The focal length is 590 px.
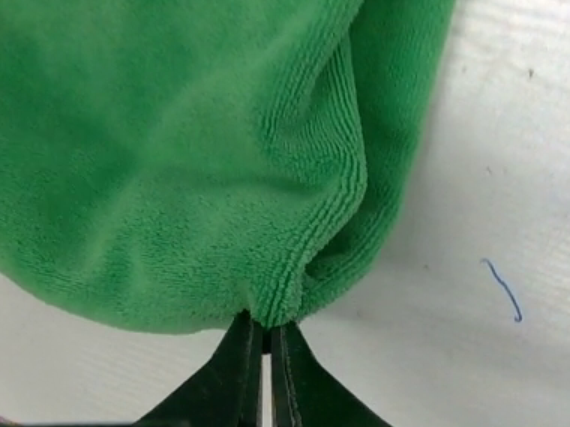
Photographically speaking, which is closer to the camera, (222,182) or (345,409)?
(345,409)

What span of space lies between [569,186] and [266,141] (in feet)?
0.304

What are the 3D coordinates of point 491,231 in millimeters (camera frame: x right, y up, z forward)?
(65, -6, 187)

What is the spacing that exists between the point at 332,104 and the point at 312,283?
0.162ft

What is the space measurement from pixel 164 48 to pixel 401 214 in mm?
92

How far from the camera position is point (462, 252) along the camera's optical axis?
7.50 inches

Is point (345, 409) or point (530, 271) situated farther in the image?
point (530, 271)

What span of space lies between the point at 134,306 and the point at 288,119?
64 mm

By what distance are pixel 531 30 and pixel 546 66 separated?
0.011m

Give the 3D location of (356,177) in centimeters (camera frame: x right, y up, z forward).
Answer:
(1.8, 0.9, 15.6)

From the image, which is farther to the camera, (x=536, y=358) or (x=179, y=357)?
(x=179, y=357)

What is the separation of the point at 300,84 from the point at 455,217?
0.225 feet

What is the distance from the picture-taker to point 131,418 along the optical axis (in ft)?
0.788

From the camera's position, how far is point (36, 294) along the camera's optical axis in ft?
0.529

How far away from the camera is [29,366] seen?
0.815ft

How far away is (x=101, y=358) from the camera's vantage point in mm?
237

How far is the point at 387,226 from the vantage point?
0.587 feet

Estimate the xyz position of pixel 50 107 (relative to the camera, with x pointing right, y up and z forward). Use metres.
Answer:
(-0.075, 0.034, 0.190)

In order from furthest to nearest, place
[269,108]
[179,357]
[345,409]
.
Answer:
[179,357], [269,108], [345,409]

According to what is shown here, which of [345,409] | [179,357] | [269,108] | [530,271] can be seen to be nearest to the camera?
[345,409]

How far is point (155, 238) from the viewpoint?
15.5 centimetres

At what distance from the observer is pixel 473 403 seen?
201mm

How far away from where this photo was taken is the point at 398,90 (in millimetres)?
177
